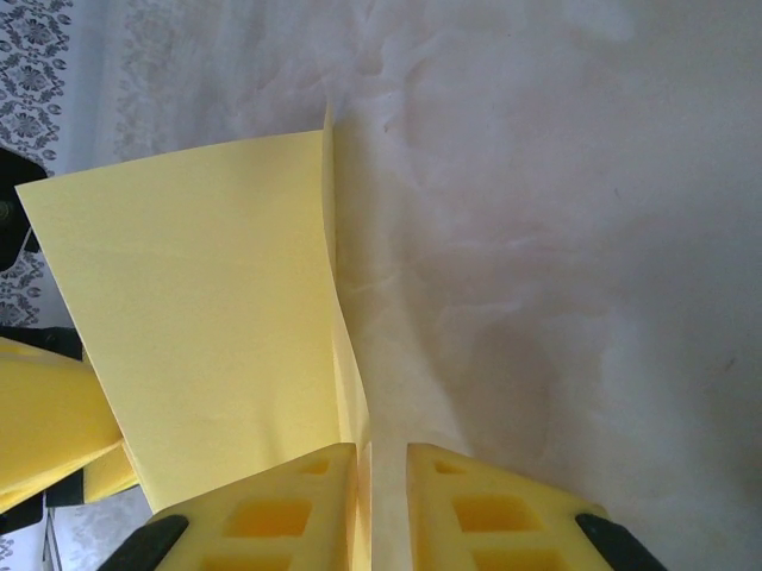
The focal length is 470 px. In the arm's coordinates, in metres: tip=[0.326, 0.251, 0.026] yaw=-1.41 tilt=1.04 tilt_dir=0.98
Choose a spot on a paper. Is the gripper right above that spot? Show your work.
Paper: at (203, 321)
Where the gripper would land: (438, 458)
Offset right in the picture ≈ -0.041 m
Offset up in the picture ≈ 0.031 m
Picture right, in the arm's axes = (cos(yaw), sin(yaw)) = (cos(-1.41), sin(-1.41)) = (0.160, -0.987)
Picture up, in the arm's axes = (-sin(yaw), cos(yaw)) = (0.987, 0.160)
Move = offset right · picture right + offset up · picture up = -0.041 · (0.160, -0.987) + 0.031 · (0.987, 0.160) = (0.024, 0.045) m
New position = tip + move = (0.326, 0.251) + (0.024, 0.045) = (0.350, 0.296) m
Length of the move = √(0.024² + 0.045²) = 0.051 m
Lined up (within 0.02 m)? 0.051 ≥ 0.02, so no
